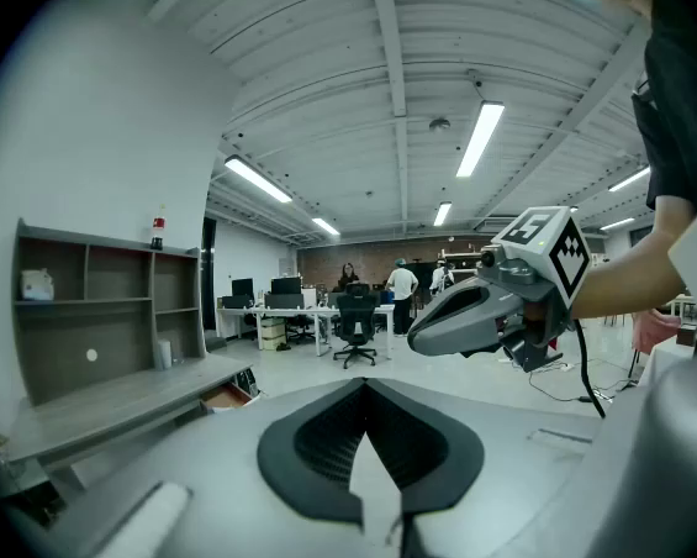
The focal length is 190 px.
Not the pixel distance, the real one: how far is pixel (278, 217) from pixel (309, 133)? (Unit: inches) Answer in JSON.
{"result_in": 97.6}
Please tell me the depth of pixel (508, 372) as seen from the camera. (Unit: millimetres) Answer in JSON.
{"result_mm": 1567}
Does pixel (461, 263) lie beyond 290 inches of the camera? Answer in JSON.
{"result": false}
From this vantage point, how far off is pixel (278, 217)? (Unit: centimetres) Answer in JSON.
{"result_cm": 412.8}
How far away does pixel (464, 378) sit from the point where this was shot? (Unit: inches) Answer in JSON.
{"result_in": 66.6}
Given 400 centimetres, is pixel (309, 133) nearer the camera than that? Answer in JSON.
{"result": true}
